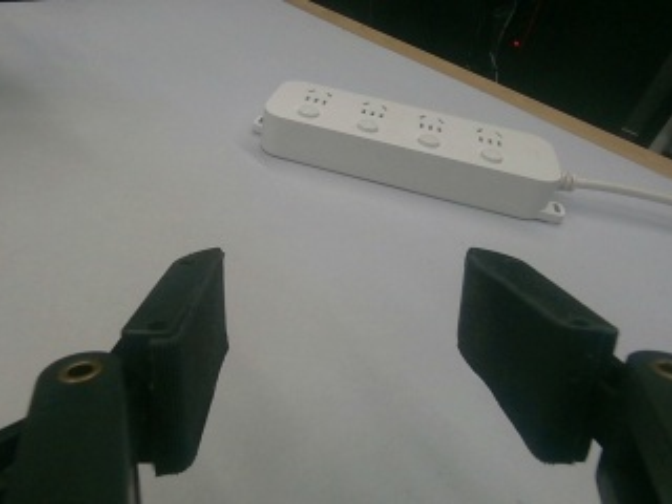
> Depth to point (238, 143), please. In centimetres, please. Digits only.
32.8
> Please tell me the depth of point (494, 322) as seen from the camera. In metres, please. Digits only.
0.090
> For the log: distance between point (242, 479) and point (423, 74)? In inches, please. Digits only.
17.8
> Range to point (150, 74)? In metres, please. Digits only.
0.389
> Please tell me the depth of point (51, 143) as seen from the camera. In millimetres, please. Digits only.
285
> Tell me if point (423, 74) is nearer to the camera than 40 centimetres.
no
